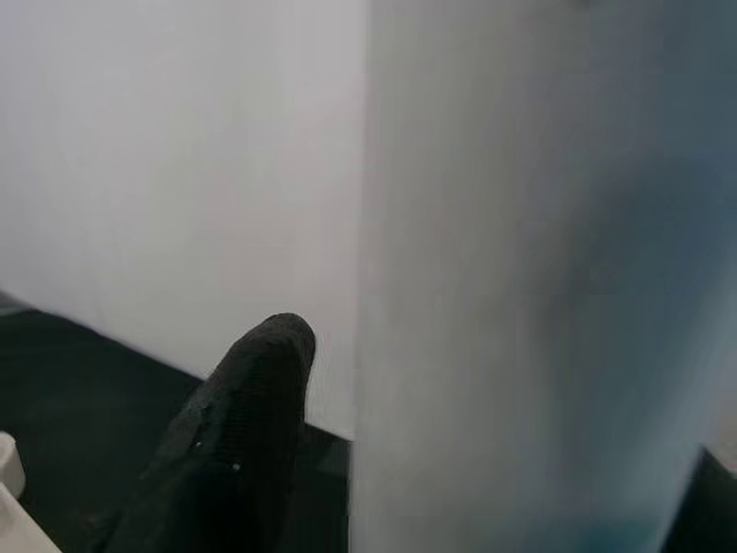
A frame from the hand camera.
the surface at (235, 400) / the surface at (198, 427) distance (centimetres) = 0.6
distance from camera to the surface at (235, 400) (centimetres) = 6.9
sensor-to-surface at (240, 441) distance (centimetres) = 6.4
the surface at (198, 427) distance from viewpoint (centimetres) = 6.5
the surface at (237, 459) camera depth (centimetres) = 6.2
